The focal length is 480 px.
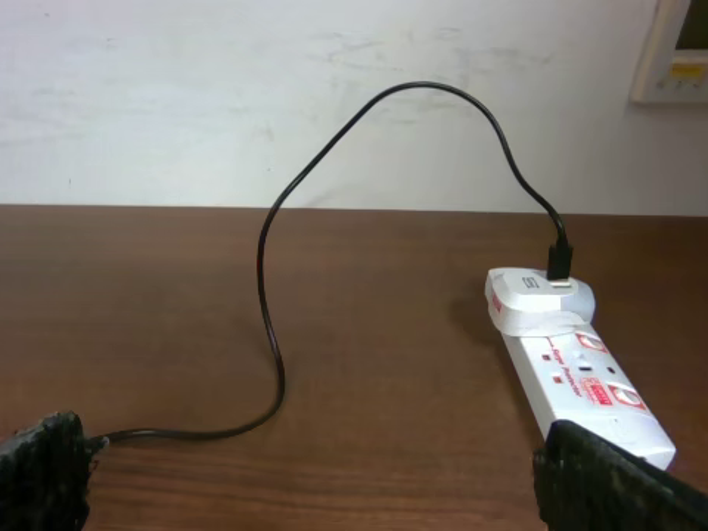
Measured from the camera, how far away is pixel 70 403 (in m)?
0.317

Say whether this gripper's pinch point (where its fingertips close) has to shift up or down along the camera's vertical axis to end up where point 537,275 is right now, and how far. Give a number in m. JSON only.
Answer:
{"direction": "up", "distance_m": 0.027}

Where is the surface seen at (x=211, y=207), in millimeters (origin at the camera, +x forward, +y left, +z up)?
(619, 188, 77)

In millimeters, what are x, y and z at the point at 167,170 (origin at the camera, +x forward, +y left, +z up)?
(592, 238, 121)

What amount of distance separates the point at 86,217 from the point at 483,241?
487 millimetres

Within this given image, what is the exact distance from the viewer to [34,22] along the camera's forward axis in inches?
19.78

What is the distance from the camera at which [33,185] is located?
594 mm

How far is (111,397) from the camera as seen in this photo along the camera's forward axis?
0.323 m

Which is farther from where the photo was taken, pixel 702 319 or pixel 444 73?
pixel 444 73

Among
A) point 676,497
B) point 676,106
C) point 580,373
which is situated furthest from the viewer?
point 676,106

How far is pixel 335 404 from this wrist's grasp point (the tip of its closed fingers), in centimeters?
24.3

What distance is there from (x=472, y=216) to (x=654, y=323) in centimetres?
24.7

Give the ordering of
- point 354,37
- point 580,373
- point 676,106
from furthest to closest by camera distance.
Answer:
point 676,106
point 354,37
point 580,373

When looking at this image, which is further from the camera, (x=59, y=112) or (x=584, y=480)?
(x=59, y=112)

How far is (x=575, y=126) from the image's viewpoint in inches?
22.99

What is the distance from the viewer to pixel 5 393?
322mm

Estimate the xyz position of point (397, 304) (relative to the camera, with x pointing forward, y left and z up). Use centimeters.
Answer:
(44.1, -3.9, -3.6)

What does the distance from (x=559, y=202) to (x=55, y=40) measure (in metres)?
0.637

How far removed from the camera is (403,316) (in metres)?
0.426

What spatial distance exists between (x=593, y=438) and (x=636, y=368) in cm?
34.6

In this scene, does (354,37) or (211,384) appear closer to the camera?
(211,384)

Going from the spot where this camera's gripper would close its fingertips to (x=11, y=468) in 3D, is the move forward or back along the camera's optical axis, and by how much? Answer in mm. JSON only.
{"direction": "back", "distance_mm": 26}

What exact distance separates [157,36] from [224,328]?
34.9 cm

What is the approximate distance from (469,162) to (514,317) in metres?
0.295

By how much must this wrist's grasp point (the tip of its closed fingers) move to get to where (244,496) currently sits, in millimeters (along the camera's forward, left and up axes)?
(171, 55, -96)

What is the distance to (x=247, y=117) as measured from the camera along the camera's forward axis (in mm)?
564

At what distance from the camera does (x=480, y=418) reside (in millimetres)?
327
